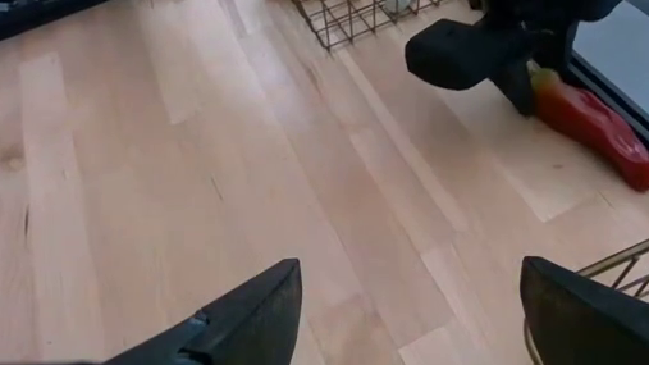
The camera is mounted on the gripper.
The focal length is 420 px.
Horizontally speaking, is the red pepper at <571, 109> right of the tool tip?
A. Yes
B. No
A
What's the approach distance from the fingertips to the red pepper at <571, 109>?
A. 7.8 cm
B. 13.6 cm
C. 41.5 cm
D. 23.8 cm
D
